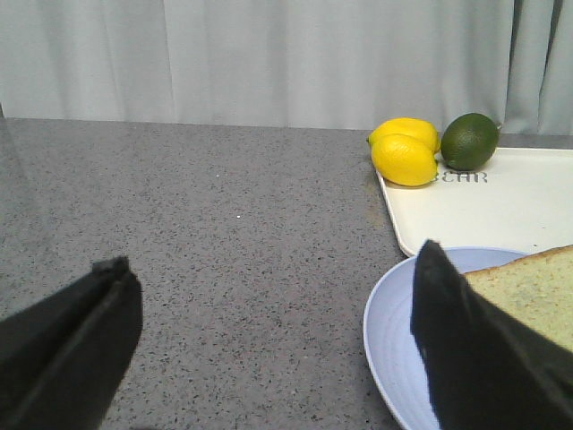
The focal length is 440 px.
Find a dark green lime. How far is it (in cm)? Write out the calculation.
Location: (470, 141)
Opposite edges: (455, 169), (482, 115)
Apparent span = √((482 - 455)² + (169 - 115)²) = 60 px
Real span ≈ 7.8 cm
Distance from the camera = focal length × real span / apparent span = 440 × 7.8 / 60 = 57.2 cm
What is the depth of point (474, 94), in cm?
68.0
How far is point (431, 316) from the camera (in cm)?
9.6
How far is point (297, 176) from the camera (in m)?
0.568
